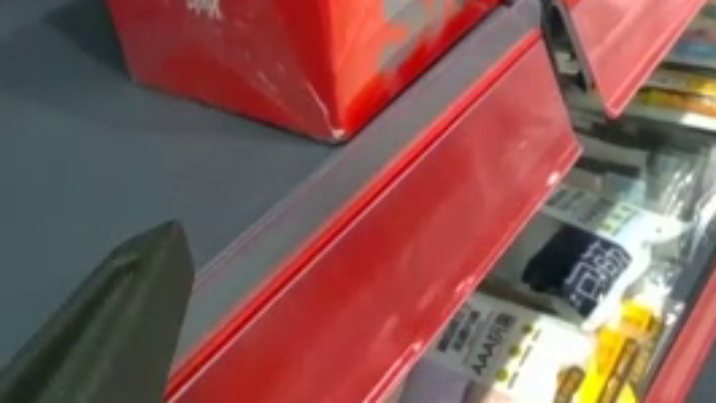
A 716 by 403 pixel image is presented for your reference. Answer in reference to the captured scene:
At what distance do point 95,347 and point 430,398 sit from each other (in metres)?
0.538

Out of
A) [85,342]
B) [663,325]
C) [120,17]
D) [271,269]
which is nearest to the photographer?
[85,342]

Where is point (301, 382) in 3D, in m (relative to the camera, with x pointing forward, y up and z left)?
(0.178, -0.036, 0.011)

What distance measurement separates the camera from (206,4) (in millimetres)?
202

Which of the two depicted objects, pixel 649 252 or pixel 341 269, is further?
pixel 649 252

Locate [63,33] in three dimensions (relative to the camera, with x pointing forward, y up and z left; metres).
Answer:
(0.264, 0.045, 0.080)

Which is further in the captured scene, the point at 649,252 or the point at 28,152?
the point at 649,252

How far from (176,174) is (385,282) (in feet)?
0.168

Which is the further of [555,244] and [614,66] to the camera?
[555,244]

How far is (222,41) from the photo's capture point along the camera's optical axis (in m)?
0.206

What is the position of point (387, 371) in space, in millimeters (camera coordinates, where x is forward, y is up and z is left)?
(197, -38, -7)

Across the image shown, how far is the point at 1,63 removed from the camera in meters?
0.253

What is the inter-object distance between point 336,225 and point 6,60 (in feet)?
0.384

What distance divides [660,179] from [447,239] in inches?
25.00

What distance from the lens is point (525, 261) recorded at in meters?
0.654

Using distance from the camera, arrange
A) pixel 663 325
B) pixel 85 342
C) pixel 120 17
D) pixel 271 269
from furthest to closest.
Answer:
pixel 663 325, pixel 120 17, pixel 271 269, pixel 85 342

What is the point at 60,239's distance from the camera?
0.193 m

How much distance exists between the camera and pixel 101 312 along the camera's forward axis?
0.108m

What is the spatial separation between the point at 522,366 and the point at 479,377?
0.031 meters

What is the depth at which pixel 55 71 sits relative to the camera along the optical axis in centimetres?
24.8

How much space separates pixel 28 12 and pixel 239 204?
0.121 meters

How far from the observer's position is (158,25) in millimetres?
216

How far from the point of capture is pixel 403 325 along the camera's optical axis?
0.201 metres
